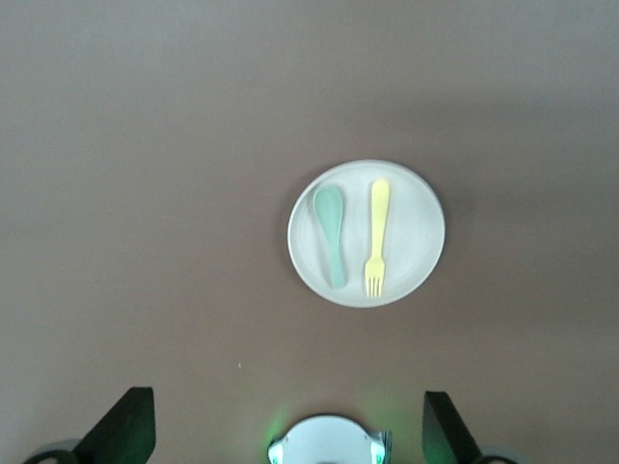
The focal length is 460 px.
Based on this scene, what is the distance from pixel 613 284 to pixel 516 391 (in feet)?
0.703

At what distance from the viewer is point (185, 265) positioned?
61.6cm

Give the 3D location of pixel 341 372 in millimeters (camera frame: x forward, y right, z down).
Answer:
(678, 49, 211)

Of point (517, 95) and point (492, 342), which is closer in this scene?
point (517, 95)

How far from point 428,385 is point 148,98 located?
0.558m

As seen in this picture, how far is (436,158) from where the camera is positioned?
1.853 feet

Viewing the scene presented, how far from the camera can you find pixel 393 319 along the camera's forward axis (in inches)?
25.47

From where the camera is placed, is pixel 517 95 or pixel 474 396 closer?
pixel 517 95

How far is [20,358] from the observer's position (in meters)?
0.669

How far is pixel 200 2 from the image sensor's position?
19.86 inches

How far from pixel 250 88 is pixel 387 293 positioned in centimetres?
31.7

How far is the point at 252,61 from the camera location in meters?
0.526

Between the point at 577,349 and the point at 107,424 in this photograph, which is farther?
the point at 577,349

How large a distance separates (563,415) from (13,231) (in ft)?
2.791

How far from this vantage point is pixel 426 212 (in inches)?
23.00

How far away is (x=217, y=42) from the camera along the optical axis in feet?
1.702

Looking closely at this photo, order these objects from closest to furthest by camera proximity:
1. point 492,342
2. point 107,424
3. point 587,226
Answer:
point 107,424 < point 587,226 < point 492,342

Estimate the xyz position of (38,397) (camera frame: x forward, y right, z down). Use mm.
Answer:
(694, -415, 253)

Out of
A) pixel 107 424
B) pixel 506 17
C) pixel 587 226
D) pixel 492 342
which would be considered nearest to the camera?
pixel 107 424

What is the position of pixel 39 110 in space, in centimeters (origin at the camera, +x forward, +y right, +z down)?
(54.5, -31.9, -14.4)

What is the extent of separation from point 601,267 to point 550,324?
0.347ft

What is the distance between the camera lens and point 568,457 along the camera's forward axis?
0.739 m

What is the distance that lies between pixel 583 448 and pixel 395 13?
73.4 cm
